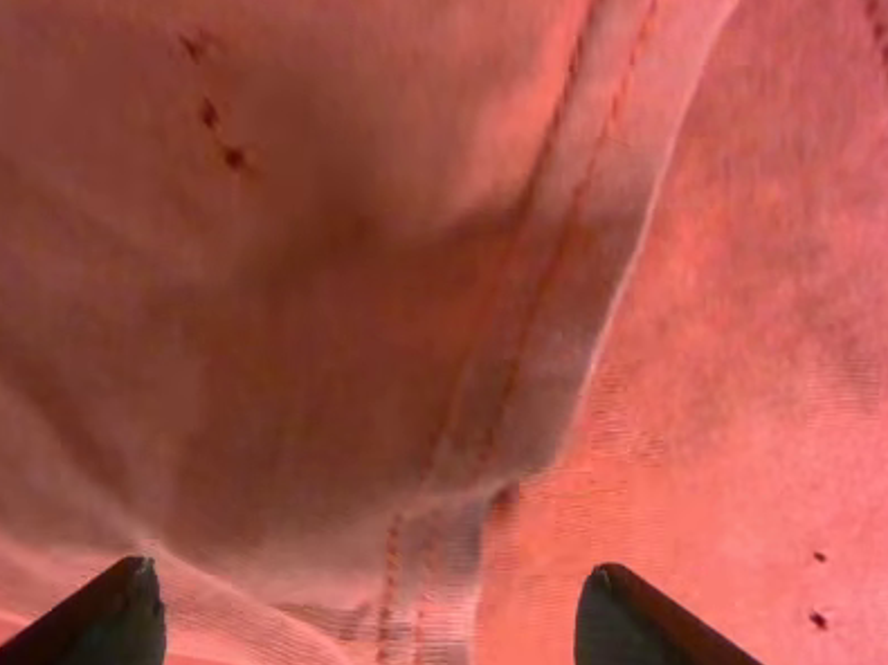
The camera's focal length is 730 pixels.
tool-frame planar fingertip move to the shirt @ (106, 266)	Left: 1.5 inches, up: 1.4 inches.
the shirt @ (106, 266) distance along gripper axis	1.1 inches.
